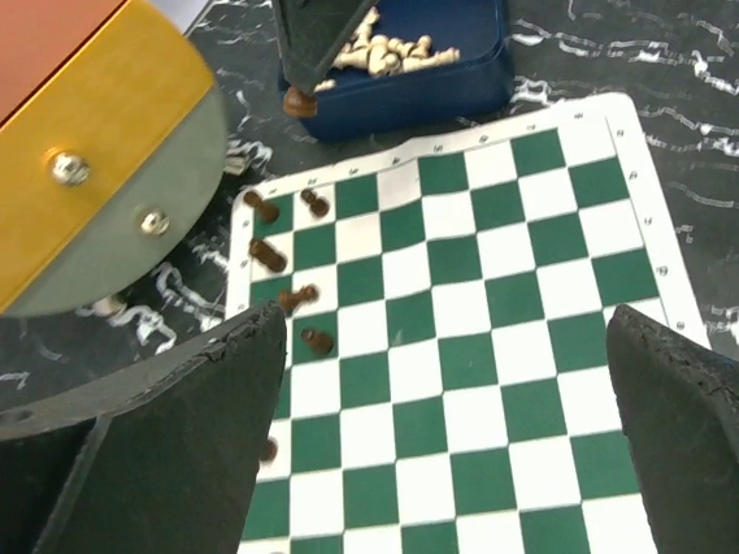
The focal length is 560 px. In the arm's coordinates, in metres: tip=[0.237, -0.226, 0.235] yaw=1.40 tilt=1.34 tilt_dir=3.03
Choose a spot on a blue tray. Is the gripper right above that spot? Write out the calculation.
Blue tray: at (465, 89)
Where the gripper would land: (533, 431)
Offset right in the image ≈ -0.034 m
Offset up in the image ≈ 0.248 m
Image right, in the arm's axes = (cos(yaw), sin(yaw)) = (cos(1.40), sin(1.40)) = (0.170, 0.985)
Image up, in the arm's axes = (-sin(yaw), cos(yaw)) = (-0.985, 0.170)
Move = offset right * image right + offset up * image up = -0.034 * (0.170, 0.985) + 0.248 * (-0.985, 0.170) = (-0.250, 0.009) m
New position = tip + move = (0.237, -0.226) + (-0.250, 0.009) = (-0.013, -0.217) m
Length of the move = sqrt((-0.250)^2 + 0.009^2) = 0.250 m
Lined up (within 0.02 m)? 0.250 >= 0.02, so no
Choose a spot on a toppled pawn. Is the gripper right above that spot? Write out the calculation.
Toppled pawn: at (263, 251)
Where the gripper would land: (533, 431)
Offset right in the image ≈ -0.189 m
Offset up in the image ≈ 0.130 m
Image right, in the arm's axes = (cos(yaw), sin(yaw)) = (cos(1.40), sin(1.40)) = (0.170, 0.985)
Image up, in the arm's axes = (-sin(yaw), cos(yaw)) = (-0.985, 0.170)
Move = offset right * image right + offset up * image up = -0.189 * (0.170, 0.985) + 0.130 * (-0.985, 0.170) = (-0.160, -0.164) m
New position = tip + move = (0.237, -0.226) + (-0.160, -0.164) = (0.077, -0.390) m
Length of the move = sqrt((-0.160)^2 + (-0.164)^2) = 0.229 m
Lined up (within 0.02 m)? 0.229 >= 0.02, so no
